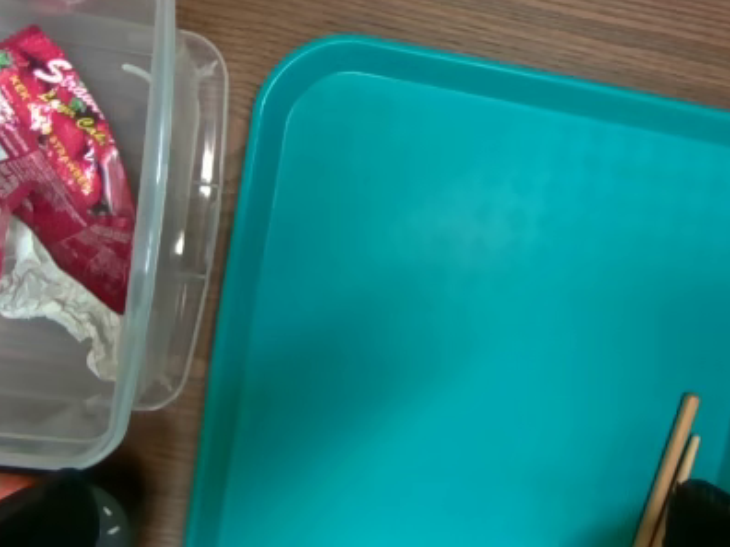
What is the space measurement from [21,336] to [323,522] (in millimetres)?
184

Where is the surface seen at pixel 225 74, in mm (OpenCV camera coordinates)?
(-70, -100, 307)

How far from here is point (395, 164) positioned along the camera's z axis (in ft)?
1.032

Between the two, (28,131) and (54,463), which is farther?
(28,131)

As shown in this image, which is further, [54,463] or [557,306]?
[557,306]

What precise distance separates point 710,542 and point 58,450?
212 millimetres

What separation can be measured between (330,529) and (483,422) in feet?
0.335

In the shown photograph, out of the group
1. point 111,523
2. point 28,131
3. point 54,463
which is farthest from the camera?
point 111,523

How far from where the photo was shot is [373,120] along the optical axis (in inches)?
12.31

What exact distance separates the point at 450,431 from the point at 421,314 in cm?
6.7

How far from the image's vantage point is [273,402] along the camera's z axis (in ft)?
1.045

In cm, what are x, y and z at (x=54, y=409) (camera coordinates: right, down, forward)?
(-15.7, 6.9, 30.5)

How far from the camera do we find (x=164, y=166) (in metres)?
0.209

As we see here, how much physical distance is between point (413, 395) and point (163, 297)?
0.139m

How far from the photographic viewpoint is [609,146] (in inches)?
12.54

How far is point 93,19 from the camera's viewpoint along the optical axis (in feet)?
0.971

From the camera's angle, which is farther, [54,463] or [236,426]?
[236,426]

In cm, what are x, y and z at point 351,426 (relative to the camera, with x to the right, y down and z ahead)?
(-0.7, 8.2, 32.1)

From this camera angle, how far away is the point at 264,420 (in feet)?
1.046

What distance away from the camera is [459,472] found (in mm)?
325

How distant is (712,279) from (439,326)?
15.5 centimetres

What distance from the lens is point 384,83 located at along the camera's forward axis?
31.2 cm

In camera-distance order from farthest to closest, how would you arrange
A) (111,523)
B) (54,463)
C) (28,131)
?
(111,523) → (28,131) → (54,463)
